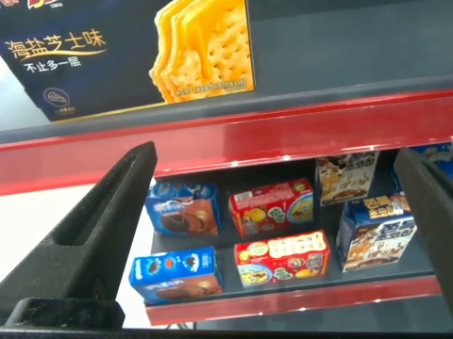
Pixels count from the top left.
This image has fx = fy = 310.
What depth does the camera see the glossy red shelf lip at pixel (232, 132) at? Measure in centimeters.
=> 22.9 centimeters.
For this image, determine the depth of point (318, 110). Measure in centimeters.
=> 22.0 centimeters.
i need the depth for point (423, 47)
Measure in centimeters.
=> 24.4 centimeters.
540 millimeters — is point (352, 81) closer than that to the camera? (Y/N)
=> Y.
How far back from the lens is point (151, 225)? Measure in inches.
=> 24.1 inches.
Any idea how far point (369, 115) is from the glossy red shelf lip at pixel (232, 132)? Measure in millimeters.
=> 102 millimeters.
